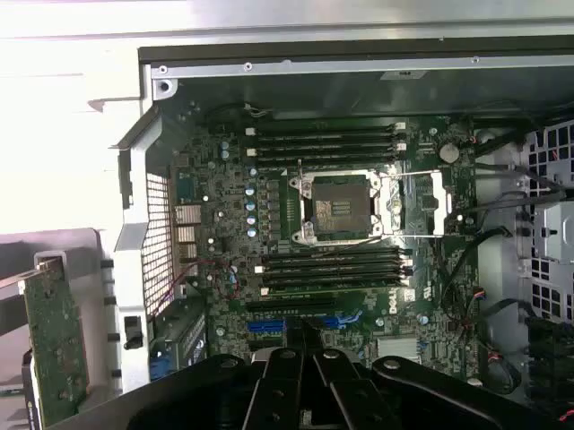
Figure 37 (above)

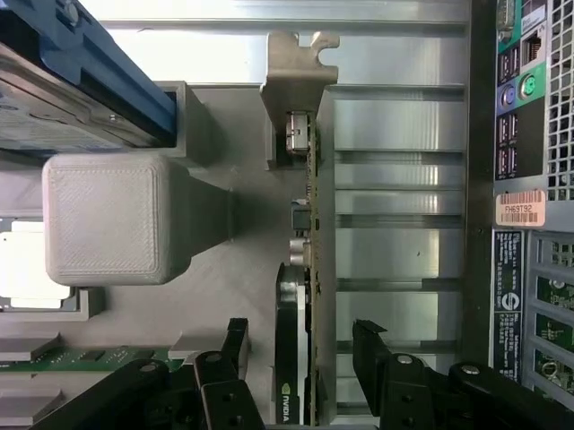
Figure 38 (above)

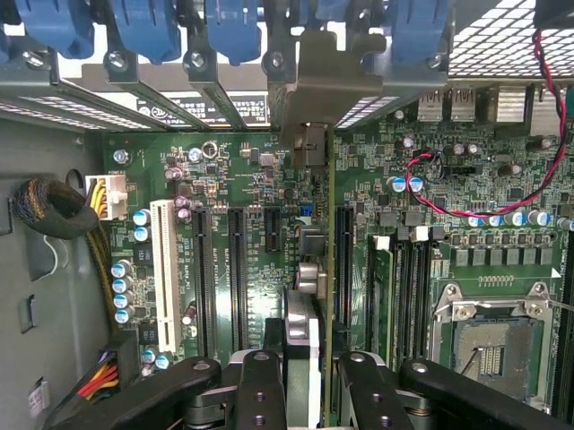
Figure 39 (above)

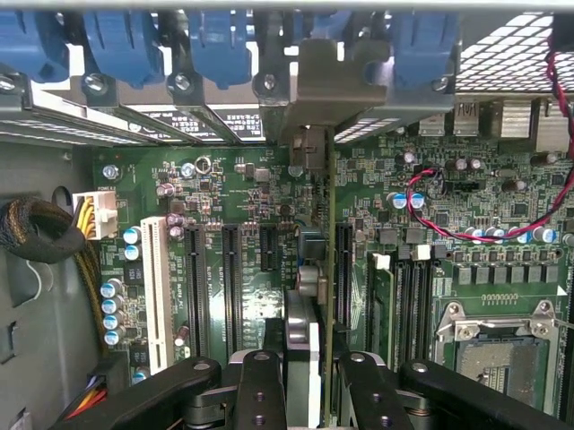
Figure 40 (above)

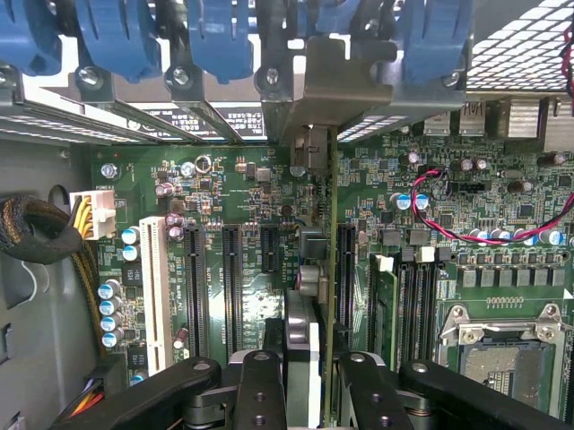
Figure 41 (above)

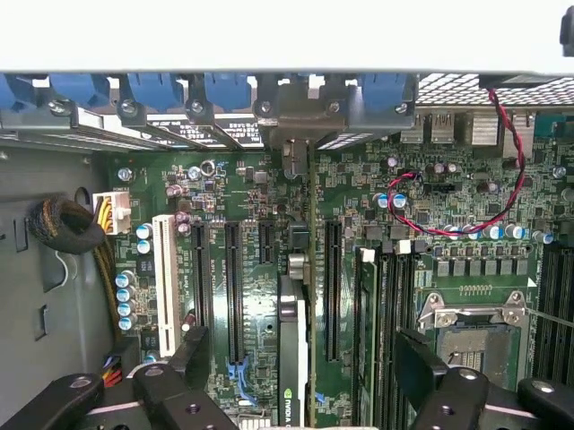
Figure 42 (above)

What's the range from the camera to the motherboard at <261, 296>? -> About 22.5 cm.
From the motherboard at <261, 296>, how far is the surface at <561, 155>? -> About 21.1 cm.
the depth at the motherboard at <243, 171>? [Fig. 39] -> About 20.2 cm.
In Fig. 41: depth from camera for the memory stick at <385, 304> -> About 18.5 cm.
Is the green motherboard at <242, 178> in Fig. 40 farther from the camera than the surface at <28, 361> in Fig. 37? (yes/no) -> No.
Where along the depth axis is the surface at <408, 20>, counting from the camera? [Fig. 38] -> About 21.8 cm.
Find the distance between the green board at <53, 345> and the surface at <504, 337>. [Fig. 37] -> About 45.5 cm.
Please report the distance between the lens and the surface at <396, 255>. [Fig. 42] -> About 22.1 cm.
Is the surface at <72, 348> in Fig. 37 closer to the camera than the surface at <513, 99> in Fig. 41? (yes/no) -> No.
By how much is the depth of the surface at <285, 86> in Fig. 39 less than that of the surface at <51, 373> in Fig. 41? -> 6.7 cm.
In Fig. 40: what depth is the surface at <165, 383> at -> About 9.1 cm.
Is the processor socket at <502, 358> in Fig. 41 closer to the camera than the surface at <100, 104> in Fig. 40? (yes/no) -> No.
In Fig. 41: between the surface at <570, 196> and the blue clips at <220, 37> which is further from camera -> The surface at <570, 196>.
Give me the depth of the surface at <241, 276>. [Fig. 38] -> About 21.5 cm.
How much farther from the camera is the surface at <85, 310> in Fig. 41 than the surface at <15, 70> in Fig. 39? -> 10.4 cm.
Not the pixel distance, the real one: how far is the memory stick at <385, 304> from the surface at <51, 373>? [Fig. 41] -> About 16.7 cm.
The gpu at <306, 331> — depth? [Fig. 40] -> About 11.4 cm.
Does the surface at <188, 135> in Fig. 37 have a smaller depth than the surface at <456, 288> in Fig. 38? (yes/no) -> No.
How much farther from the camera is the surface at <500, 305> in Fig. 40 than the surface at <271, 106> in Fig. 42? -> 10.4 cm.
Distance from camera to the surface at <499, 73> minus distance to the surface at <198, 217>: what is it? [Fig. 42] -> About -15.1 cm.
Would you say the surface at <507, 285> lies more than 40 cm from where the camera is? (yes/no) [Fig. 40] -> No.
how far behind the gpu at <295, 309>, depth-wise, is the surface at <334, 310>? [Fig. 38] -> About 7.9 cm.
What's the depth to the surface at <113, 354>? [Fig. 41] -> About 19.6 cm.
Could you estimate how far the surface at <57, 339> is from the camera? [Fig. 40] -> About 17.0 cm.
